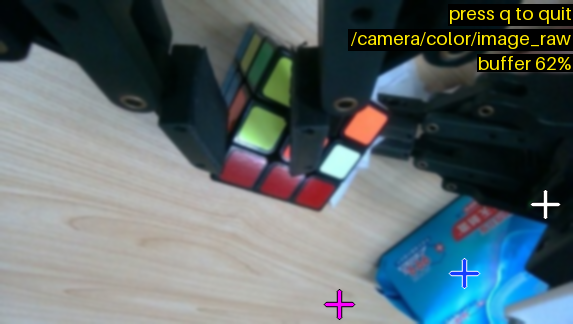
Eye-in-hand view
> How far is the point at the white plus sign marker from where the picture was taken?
13.0cm
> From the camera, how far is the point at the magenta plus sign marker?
30.7cm
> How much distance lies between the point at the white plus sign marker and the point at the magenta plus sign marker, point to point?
22.8cm
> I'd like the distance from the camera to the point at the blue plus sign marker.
21.8cm
